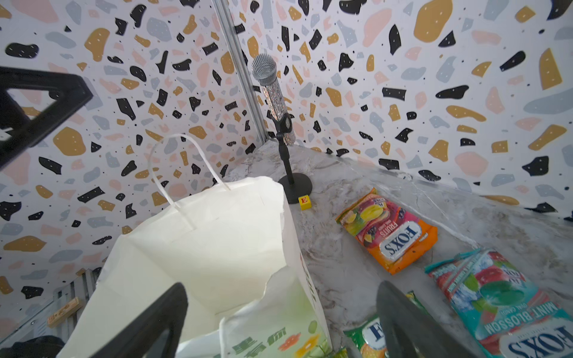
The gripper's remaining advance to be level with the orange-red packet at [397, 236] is 10 inches.
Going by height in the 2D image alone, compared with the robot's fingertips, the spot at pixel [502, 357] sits lower.
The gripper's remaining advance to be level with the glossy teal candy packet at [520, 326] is 4 inches.
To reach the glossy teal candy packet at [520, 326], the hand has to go right.
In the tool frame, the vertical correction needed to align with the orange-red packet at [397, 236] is 8 inches down.
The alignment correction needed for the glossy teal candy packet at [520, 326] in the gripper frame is 13 inches right and 8 inches down.
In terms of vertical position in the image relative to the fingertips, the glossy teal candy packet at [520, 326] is further down.
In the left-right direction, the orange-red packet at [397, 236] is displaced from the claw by 9 inches right.
